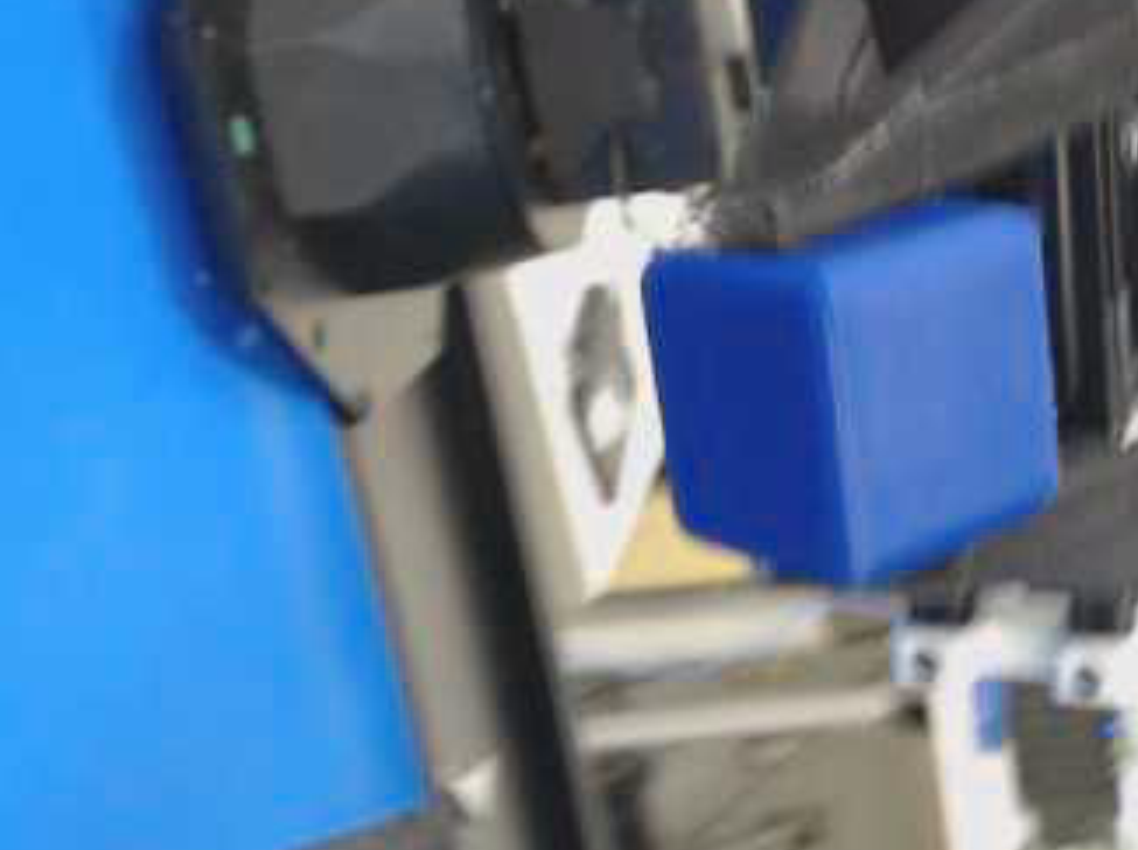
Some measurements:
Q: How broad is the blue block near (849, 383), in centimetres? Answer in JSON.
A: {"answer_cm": 5.1}
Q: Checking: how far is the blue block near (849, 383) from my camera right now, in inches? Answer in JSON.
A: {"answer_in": 10.8}
